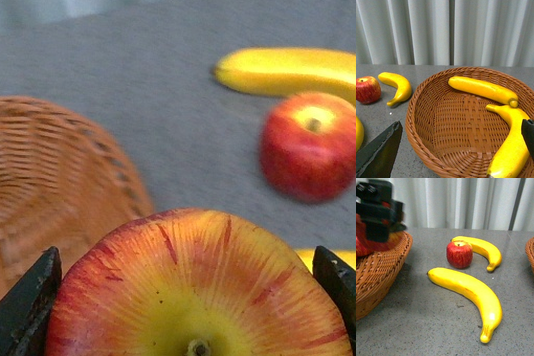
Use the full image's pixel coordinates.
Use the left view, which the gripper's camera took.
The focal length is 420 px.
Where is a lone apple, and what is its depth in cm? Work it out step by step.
Location: (314, 143)
Edges: (295, 199), (330, 94)
Size in pixels = sqrt((330 - 295)^2 + (199 - 94)^2) = 111 px
Physical size: about 7.3 cm
Depth = focal length * physical size / size in pixels = 420 * 7.3 / 111 = 27.6 cm
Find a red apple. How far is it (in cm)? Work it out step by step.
Location: (199, 319)
Edges: (52, 310), (337, 310)
Size in pixels = 337 - 52 = 285 px
Physical size: about 5.4 cm
Depth = focal length * physical size / size in pixels = 420 * 5.4 / 285 = 8.0 cm
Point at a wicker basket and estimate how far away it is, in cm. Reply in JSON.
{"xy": [17, 151], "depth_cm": 29.6}
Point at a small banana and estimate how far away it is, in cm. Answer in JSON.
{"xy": [351, 88], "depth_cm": 33.1}
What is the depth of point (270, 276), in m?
0.08
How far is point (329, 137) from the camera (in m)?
0.26
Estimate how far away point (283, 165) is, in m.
0.27
